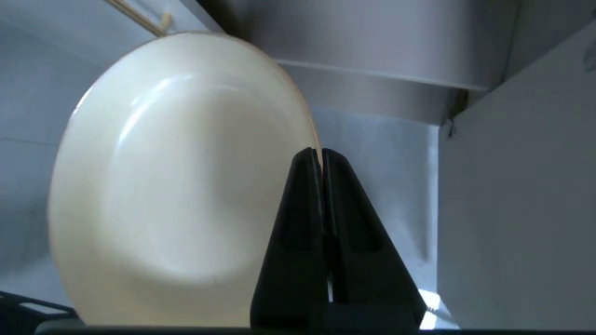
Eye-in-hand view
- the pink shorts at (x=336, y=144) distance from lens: not in view
- line length pixel (x=131, y=182) to pixel (x=575, y=181): 31.3 centimetres
- d(the plate at (x=177, y=177), pixel (x=90, y=52)): 53.6 centimetres
